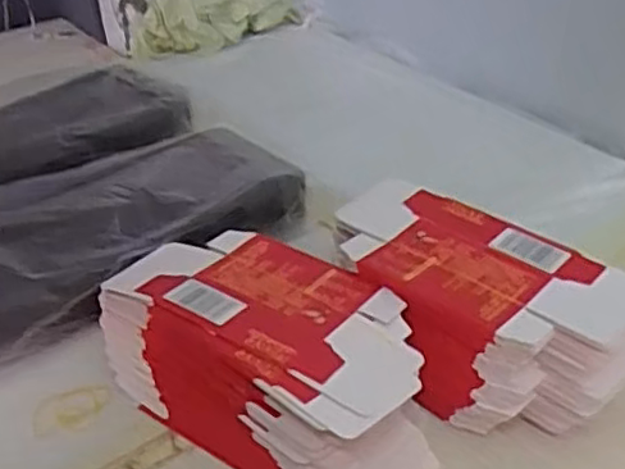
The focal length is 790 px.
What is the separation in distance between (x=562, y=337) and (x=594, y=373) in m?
0.027

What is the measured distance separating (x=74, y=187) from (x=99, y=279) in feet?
0.302

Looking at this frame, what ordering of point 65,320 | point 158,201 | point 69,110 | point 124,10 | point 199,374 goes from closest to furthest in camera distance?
point 199,374 → point 65,320 → point 158,201 → point 69,110 → point 124,10

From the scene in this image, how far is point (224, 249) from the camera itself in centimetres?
52.5

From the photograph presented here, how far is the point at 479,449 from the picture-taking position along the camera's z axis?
46.0 centimetres

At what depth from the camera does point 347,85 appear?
0.831 metres

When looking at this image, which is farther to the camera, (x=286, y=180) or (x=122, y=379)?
(x=286, y=180)

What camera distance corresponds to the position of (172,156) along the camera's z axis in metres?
0.620

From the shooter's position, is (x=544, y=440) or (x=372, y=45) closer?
(x=544, y=440)

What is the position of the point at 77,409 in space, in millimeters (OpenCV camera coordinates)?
(-145, 108, 478)

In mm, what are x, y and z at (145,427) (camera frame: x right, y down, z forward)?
(-101, 116, 469)

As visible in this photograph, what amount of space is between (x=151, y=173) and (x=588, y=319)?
0.321m

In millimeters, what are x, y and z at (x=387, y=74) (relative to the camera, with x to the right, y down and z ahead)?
(79, -168, 840)

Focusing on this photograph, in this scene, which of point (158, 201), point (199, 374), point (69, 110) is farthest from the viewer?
point (69, 110)

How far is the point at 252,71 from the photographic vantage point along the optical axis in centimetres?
86.5

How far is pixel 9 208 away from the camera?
522mm

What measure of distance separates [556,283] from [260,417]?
0.658ft

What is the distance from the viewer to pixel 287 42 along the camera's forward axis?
0.936 metres

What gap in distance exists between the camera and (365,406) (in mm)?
401

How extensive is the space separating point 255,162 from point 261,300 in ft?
0.607

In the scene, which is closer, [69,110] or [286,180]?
[286,180]

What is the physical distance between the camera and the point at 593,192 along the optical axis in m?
0.691

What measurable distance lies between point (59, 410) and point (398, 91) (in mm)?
483
